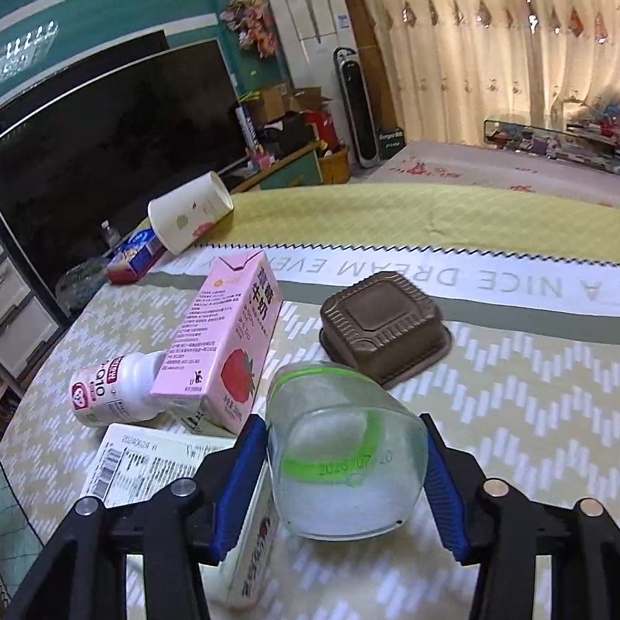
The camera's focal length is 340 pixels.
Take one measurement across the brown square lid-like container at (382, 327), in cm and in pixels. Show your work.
Real size ≈ 6.8 cm
Edge pixels: (358, 282), (407, 379)
Size in the image = √((407 − 358)² + (379 − 282)²) = 109 px
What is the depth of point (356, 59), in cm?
169.5
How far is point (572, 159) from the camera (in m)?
1.551
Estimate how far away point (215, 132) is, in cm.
164.3
